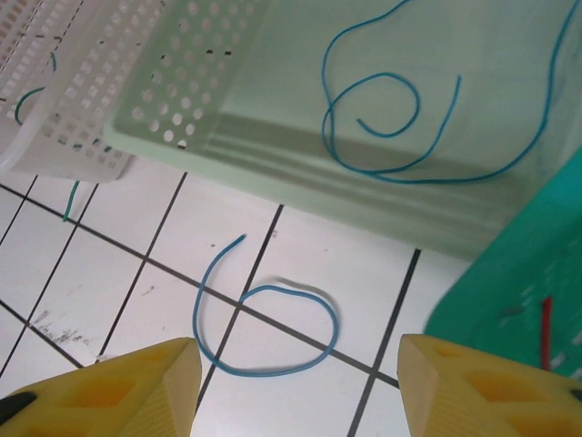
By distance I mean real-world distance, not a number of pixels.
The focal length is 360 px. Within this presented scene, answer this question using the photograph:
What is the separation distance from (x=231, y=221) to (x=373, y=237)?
108 millimetres

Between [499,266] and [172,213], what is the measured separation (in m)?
0.25

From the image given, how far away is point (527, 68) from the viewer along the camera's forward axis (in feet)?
0.73

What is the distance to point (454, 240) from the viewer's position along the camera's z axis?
0.443 ft

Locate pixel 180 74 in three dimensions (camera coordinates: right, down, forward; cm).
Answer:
(-8.2, -11.0, 26.5)

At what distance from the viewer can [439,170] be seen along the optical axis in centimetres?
22.4

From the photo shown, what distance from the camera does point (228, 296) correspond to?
25.7cm

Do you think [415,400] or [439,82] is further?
[439,82]

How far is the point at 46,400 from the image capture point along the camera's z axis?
0.206 feet

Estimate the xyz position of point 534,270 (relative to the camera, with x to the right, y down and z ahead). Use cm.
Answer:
(7.5, 1.5, 10.9)

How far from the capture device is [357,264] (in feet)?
0.75

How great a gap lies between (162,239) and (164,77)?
0.411 feet

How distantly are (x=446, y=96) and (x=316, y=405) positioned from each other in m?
0.21

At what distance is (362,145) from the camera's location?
0.25m

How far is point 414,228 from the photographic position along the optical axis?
5.59 inches

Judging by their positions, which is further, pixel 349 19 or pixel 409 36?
pixel 349 19

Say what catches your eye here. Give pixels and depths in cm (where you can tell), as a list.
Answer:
- short green cable [25, 96]
- white basket [82, 137]: 27.5 cm

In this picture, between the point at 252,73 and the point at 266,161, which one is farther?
the point at 252,73
